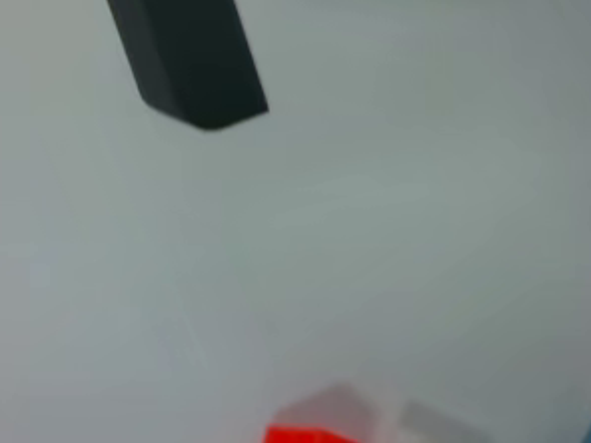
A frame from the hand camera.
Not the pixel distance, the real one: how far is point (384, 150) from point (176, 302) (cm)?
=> 4.5 cm.
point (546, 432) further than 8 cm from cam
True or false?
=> True.
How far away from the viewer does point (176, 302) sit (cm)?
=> 20.6 cm.
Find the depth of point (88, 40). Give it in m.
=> 0.221 m.
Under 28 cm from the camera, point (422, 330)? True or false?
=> True.
